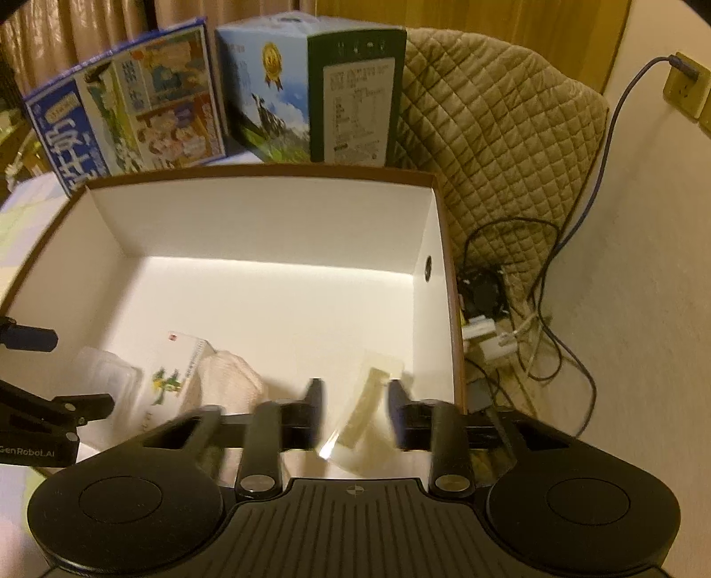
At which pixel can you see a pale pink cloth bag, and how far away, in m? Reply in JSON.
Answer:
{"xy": [226, 382], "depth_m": 0.190}

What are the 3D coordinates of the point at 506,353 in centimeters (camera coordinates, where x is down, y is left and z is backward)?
(7.0, -23.9, -48.0)

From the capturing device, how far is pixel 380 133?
1.186 ft

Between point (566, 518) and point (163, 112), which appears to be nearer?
point (566, 518)

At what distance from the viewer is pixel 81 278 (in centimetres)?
25.9

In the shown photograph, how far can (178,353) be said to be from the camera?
0.241 metres

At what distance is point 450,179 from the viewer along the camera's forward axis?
19.61 inches

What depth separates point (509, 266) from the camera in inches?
25.59

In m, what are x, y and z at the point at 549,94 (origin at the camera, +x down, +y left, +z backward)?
(-0.332, -0.304, -0.370)

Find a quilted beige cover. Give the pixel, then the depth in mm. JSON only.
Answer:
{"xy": [488, 133], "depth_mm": 440}

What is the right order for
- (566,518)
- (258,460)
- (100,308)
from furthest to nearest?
(100,308), (258,460), (566,518)

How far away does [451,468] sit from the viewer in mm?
62

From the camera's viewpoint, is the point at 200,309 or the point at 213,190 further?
the point at 200,309

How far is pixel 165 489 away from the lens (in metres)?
0.050

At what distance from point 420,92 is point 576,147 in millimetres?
285

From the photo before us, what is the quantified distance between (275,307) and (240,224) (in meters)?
0.083

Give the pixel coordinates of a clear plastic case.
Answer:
(104, 373)

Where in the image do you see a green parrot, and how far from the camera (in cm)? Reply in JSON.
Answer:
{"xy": [171, 378], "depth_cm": 22.9}

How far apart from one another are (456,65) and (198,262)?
17.01 inches

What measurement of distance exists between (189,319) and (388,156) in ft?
1.021

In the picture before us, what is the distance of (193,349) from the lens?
246 mm
